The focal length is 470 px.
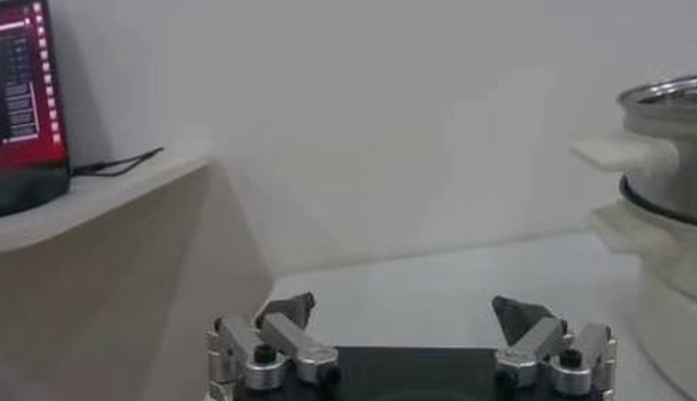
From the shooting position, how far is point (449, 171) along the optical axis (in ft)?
2.07

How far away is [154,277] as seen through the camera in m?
0.76

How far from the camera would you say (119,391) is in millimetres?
821

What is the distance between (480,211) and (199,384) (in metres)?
0.54

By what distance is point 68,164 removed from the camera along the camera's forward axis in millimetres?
692

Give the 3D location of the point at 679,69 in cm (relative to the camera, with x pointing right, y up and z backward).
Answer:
(42.3, 16.7, -55.8)

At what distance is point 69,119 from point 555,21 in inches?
27.96

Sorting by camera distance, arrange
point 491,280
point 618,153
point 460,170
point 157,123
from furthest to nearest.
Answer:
point 157,123 > point 460,170 > point 491,280 > point 618,153

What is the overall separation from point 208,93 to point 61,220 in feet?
1.03

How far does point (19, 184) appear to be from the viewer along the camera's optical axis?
468 millimetres

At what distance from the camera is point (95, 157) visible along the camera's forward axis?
2.414ft

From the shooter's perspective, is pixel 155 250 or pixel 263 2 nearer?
pixel 263 2

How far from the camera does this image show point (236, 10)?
0.64 meters

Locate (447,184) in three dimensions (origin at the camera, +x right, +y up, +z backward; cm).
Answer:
(13.8, 2.2, -63.5)

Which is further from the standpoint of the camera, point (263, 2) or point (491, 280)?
point (263, 2)

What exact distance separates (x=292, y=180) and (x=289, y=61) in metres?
0.16

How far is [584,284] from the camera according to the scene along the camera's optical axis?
459 mm

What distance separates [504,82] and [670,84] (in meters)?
0.23

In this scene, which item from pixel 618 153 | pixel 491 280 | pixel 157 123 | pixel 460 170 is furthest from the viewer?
pixel 157 123

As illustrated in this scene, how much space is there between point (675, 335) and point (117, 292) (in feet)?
2.50

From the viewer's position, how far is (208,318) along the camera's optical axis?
75.6 cm

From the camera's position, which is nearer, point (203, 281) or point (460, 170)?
point (460, 170)

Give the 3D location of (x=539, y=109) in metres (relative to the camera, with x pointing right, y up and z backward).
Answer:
(0.252, 0.120, -0.593)
